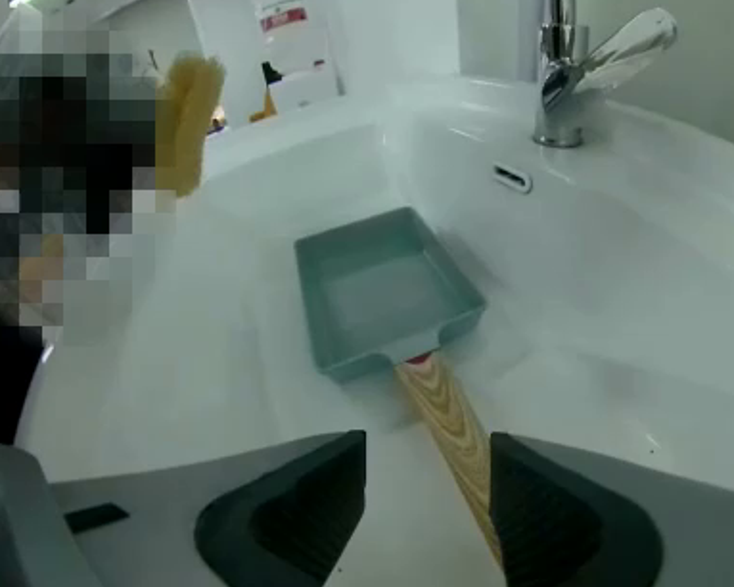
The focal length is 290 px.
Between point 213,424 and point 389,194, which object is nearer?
point 213,424

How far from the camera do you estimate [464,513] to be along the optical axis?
16.3cm

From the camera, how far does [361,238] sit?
1.222 feet

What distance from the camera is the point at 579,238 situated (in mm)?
178

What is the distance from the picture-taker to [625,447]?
0.464 feet

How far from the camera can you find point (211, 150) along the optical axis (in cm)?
51.6

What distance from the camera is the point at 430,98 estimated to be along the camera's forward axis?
16.70 inches

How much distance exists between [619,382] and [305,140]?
496 mm

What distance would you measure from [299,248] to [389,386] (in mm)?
206

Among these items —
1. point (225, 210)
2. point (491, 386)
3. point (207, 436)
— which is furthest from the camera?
point (225, 210)

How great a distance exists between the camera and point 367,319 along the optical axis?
304 millimetres

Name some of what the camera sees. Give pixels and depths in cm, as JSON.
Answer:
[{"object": "white bottle", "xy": [294, 35], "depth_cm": 102.0}, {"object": "wooden handle", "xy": [453, 438], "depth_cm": 15.4}, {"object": "pan", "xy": [380, 294], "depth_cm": 32.5}]

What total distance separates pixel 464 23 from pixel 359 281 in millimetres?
420

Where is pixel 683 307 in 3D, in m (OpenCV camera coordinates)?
(0.186, 0.009, 0.111)

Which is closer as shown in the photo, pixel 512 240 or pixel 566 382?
pixel 566 382

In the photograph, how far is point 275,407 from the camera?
259mm

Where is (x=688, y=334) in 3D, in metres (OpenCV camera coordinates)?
(0.190, 0.026, 0.109)

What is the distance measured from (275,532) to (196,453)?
25.5 cm
